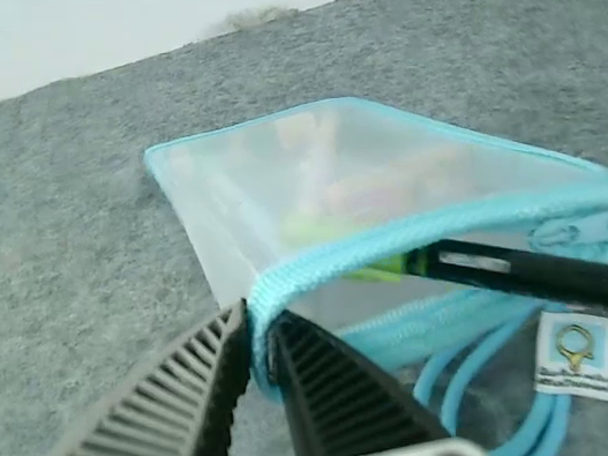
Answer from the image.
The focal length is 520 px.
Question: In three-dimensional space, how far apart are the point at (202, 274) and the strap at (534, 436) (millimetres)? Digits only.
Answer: 162

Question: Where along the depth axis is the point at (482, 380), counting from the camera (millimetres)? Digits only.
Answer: 199

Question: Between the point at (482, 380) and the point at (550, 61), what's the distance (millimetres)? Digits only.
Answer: 225

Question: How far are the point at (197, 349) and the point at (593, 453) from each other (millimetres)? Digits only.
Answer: 147

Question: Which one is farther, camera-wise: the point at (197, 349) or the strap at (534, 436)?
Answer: strap at (534, 436)

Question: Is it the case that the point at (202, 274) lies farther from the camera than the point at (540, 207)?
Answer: Yep

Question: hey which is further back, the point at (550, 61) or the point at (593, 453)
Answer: point at (550, 61)

